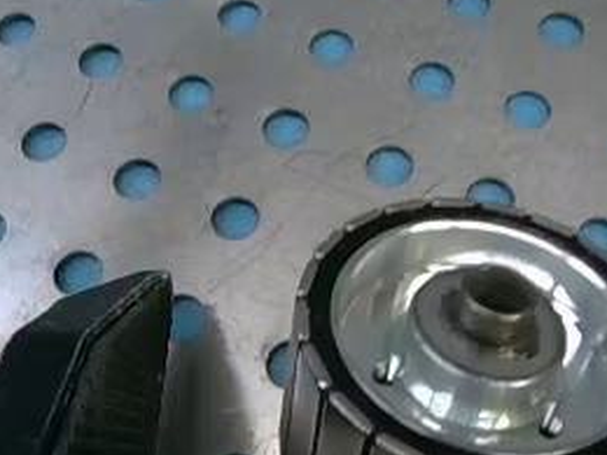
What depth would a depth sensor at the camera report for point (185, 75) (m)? approx. 0.13 meters
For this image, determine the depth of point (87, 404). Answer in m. approx. 0.08 meters
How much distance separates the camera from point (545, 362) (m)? approx. 0.09 meters
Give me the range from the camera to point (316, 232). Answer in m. approx. 0.12 meters
